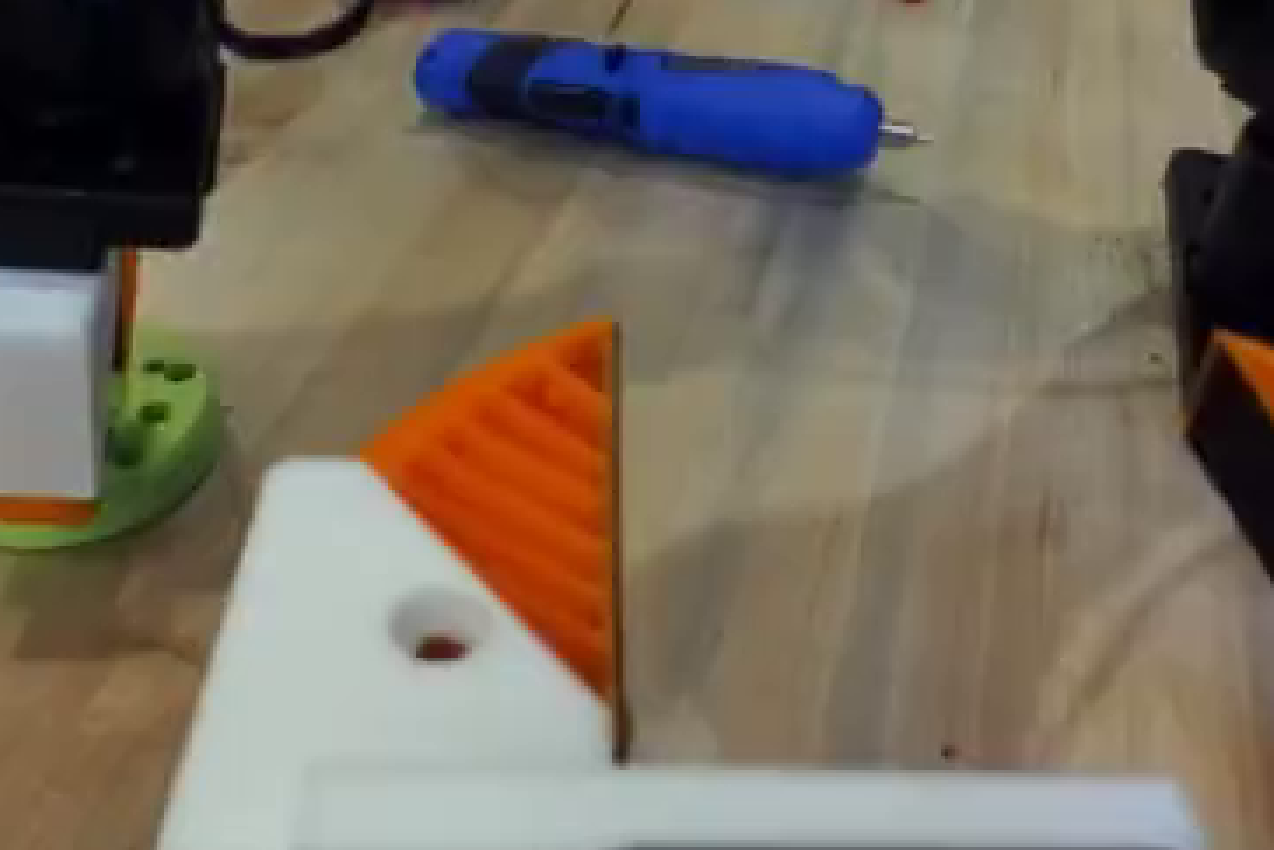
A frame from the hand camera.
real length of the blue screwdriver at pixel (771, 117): 23 centimetres
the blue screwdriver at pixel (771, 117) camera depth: 53 centimetres
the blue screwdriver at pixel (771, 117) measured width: 4 centimetres
